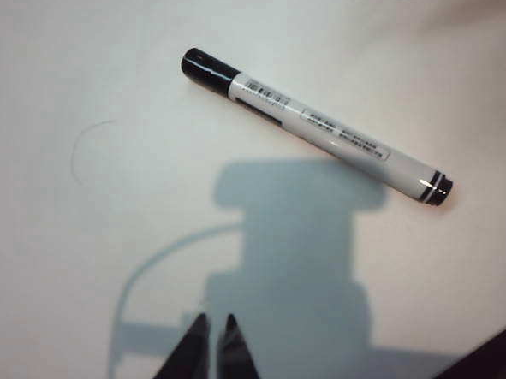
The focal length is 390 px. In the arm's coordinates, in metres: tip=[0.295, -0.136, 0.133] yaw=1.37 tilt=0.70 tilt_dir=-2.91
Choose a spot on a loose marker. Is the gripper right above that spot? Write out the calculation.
Loose marker: at (314, 126)
Going straight down, the gripper lands at: (301, 277)
Offset right in the picture ≈ 0.009 m
Offset up in the picture ≈ 0.071 m
Picture right, in the arm's axes = (cos(yaw), sin(yaw)) = (cos(1.37), sin(1.37)) = (0.199, 0.980)
Picture up, in the arm's axes = (-sin(yaw), cos(yaw)) = (-0.980, 0.199)
Move = offset right * picture right + offset up * picture up = 0.009 * (0.199, 0.980) + 0.071 * (-0.980, 0.199) = (-0.068, 0.023) m
New position = tip + move = (0.295, -0.136) + (-0.068, 0.023) = (0.227, -0.113) m
Length of the move = sqrt((-0.068)^2 + 0.023^2) = 0.072 m
Lined up (within 0.02 m)? 0.072 >= 0.02, so no
